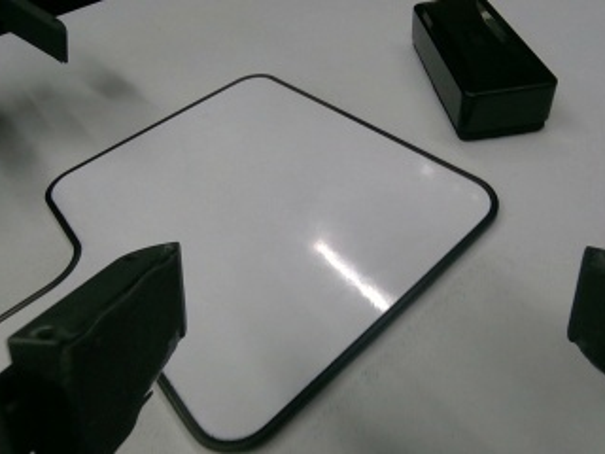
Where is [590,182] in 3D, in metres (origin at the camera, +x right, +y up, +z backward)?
(0.135, 0.021, -0.181)

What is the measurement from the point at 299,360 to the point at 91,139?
0.222m

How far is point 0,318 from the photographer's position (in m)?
0.191

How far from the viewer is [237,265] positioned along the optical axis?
0.183 metres

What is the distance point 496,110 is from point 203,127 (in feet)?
0.562

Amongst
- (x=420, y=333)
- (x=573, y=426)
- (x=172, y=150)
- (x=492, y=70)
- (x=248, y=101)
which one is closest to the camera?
(x=573, y=426)

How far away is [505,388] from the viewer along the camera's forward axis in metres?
0.131

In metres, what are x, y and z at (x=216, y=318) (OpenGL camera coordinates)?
(-0.034, -0.037, -0.167)

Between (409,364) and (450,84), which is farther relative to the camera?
(450,84)

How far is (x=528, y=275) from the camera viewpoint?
0.156 meters

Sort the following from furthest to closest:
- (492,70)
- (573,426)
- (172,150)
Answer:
(172,150) → (492,70) → (573,426)

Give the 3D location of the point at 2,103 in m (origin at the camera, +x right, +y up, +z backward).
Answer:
(-0.238, 0.099, -0.345)

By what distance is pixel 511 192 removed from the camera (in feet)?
0.610

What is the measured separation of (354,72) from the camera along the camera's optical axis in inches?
10.96

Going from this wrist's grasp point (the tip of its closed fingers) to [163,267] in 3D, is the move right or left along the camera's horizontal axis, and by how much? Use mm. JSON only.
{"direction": "left", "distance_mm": 43}

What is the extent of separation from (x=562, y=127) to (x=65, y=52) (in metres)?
0.306

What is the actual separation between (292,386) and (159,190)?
0.447ft

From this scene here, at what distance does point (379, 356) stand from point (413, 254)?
0.046 m

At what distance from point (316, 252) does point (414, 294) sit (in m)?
0.046

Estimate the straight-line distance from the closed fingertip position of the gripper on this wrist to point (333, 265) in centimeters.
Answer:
6.3

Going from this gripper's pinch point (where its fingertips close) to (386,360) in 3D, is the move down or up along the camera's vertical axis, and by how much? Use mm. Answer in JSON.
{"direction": "down", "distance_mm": 41}

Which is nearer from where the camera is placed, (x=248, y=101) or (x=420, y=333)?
(x=420, y=333)

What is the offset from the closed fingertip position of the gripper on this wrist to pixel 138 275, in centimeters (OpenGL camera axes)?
(-4.6, -0.2, 3.7)

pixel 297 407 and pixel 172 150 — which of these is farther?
pixel 172 150

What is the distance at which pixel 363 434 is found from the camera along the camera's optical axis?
0.430ft

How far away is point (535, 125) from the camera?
0.684 ft

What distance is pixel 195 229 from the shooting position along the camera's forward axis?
0.667 feet
